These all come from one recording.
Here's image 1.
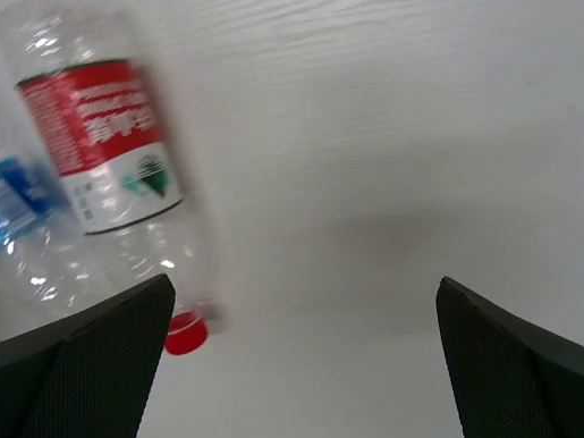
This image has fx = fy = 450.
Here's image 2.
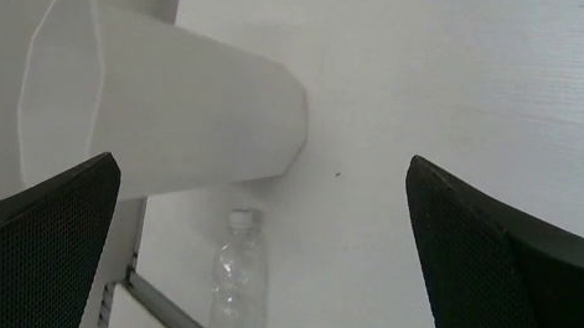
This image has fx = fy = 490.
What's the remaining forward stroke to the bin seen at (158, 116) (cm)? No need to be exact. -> 20 cm along the approach axis.
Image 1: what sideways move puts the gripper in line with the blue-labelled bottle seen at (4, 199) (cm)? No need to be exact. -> 19 cm to the left or so.
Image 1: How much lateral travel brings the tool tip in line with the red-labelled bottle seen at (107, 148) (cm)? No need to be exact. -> Looks like 12 cm to the left.
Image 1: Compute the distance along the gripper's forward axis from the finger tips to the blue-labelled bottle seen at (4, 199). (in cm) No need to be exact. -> 11 cm ahead.
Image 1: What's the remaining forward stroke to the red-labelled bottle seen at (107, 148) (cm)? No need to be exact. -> Approx. 11 cm.
